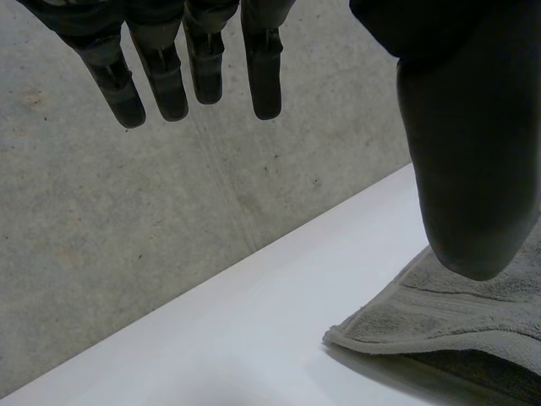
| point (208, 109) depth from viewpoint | 67.3 centimetres |
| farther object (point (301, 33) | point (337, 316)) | point (301, 33) |
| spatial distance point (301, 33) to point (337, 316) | 69.1 centimetres |
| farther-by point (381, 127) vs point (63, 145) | 35.7 centimetres |
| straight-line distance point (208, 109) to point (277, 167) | 19.4 centimetres |
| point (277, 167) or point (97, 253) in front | point (97, 253) |
